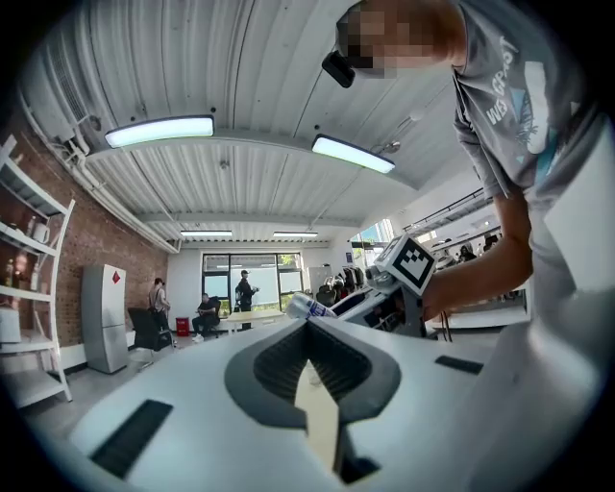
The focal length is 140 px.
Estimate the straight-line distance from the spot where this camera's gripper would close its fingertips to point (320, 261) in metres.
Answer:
5.257

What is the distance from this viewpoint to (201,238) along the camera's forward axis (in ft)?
12.769

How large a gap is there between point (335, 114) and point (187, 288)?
5.301 meters

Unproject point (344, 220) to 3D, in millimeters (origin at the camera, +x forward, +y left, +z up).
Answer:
(4009, -1090, 692)

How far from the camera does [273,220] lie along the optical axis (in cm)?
322.7

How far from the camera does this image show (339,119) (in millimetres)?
1321

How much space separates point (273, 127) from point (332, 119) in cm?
66.9

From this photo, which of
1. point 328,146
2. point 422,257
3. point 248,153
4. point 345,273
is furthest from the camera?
point 345,273

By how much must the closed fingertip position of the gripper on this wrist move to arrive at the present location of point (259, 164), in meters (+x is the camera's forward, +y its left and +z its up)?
(1.741, 0.666, 1.192)

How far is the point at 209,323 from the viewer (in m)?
3.129

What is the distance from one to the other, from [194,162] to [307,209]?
2.341 m

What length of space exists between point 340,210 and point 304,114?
2.465 metres

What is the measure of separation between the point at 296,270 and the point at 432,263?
4.896 m

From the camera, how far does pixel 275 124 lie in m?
1.315

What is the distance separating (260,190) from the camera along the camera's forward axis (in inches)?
94.26

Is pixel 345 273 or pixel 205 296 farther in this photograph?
pixel 345 273

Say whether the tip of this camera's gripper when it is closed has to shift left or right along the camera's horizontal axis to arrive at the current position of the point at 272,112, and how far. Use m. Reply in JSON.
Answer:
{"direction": "left", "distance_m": 0.361}

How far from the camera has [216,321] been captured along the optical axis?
3.306 m

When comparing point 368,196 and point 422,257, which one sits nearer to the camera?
point 422,257

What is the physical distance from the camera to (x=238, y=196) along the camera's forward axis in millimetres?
2430

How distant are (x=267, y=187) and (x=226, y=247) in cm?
294.4

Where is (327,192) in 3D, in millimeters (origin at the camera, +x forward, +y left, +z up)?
(2700, -407, 1015)

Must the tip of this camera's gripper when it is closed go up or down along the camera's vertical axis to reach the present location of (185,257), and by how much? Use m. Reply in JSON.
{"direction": "down", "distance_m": 0.334}

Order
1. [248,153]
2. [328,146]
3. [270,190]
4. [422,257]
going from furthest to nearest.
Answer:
[270,190] → [248,153] → [328,146] → [422,257]

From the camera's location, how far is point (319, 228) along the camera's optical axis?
430.4 cm

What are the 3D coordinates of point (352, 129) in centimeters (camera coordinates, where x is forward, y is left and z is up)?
(144.5, -56.1, 141.5)

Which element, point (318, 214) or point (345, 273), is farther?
point (345, 273)
